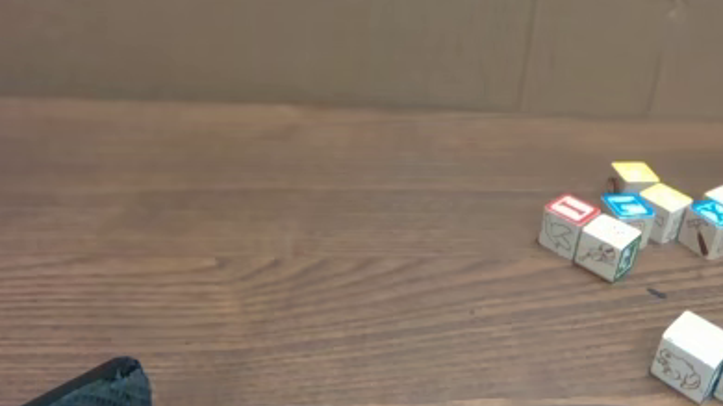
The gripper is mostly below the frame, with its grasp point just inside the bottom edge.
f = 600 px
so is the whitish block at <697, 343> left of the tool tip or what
No
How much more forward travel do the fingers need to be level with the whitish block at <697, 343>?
Something like 0.174 m.
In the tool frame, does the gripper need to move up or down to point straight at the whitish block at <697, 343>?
It's down in the gripper's frame.
